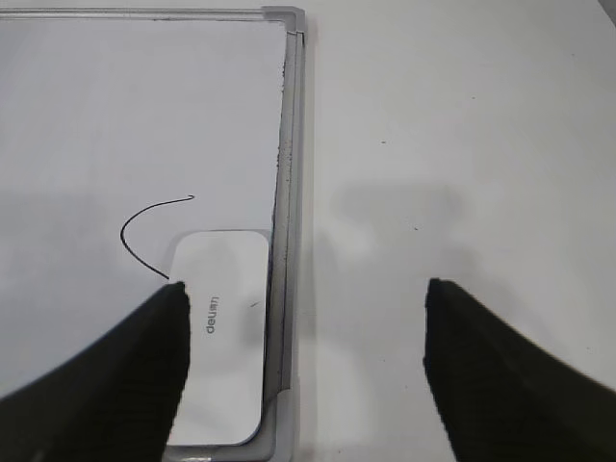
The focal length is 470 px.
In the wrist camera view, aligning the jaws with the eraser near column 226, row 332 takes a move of four centimetres to the left and ten centimetres down.
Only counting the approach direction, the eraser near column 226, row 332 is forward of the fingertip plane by twelve centimetres.
